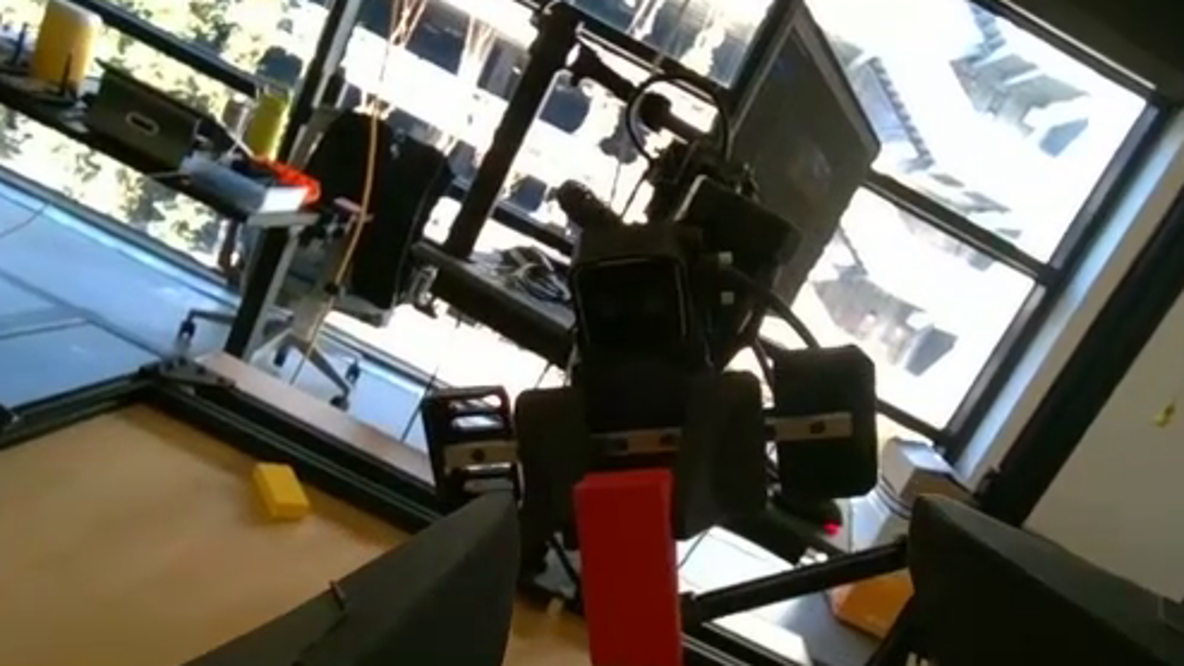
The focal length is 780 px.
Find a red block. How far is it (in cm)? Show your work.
Pixel: (619, 499)
Endpoints: (583, 574), (676, 568)
Apparent size = sqrt((676 - 583)^2 + (574 - 568)^2) = 93 px
Real size ≈ 3.5 cm
Distance = focal length * real size / apparent size = 780 * 3.5 / 93 = 29.4 cm
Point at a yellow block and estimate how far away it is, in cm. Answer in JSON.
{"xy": [284, 501], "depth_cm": 64.5}
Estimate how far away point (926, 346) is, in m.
3.660
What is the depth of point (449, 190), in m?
3.070
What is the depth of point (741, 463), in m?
0.330
